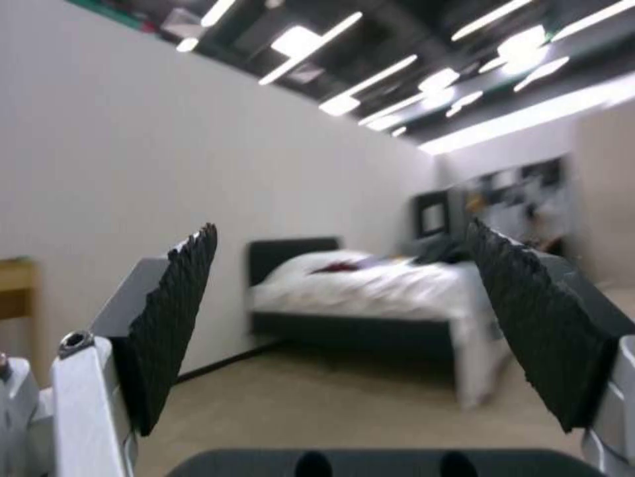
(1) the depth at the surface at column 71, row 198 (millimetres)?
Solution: 2072 mm
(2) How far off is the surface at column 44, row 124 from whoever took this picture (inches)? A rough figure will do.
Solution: 79 in
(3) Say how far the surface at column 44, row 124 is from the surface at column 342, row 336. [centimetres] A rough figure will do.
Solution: 218 cm
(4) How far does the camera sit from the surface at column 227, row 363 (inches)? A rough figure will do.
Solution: 107 in
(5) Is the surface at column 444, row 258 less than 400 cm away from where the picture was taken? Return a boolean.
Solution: true
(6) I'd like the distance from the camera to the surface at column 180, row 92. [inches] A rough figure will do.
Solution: 105 in
